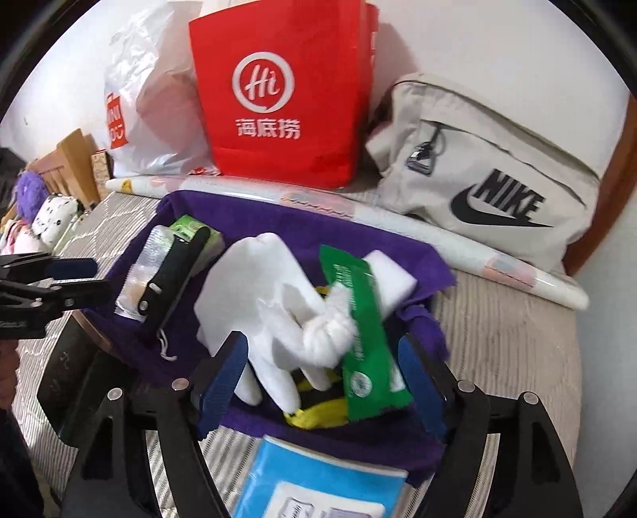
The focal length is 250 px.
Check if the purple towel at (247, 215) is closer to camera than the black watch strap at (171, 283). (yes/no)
No
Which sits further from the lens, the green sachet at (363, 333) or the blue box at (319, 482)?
When the blue box at (319, 482) and the green sachet at (363, 333) are compared by camera distance, the farther is the green sachet.
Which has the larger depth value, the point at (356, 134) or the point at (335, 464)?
Comparing the point at (356, 134) with the point at (335, 464), the object at greater depth is the point at (356, 134).
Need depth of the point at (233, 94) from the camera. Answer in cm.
In this image, the depth of the point at (233, 94) is roughly 24.4 centimetres.
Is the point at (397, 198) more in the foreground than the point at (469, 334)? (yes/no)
No
